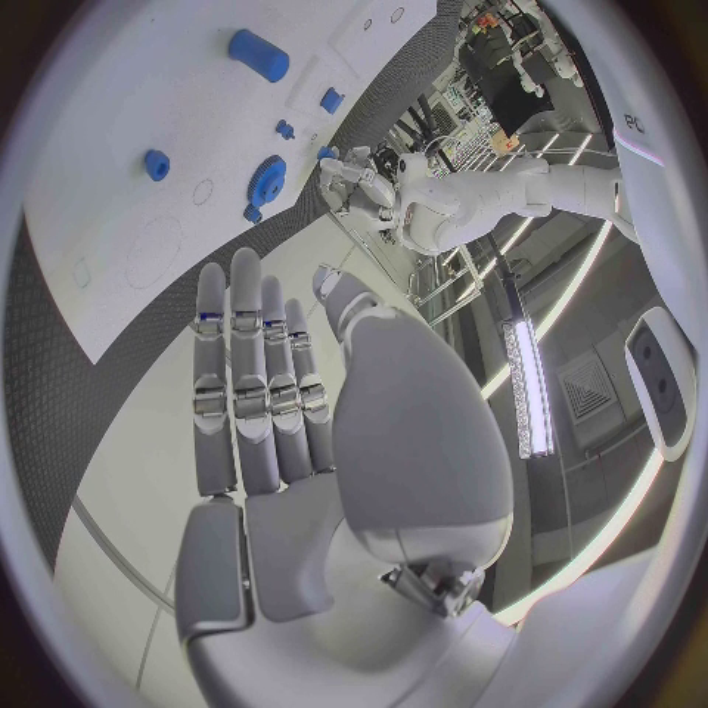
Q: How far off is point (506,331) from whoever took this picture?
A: 58.5 cm
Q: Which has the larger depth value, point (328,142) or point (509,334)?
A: point (509,334)
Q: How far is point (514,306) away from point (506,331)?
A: 8.9 cm
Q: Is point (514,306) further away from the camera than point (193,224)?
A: yep
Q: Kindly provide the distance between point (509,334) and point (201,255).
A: 86.0 cm
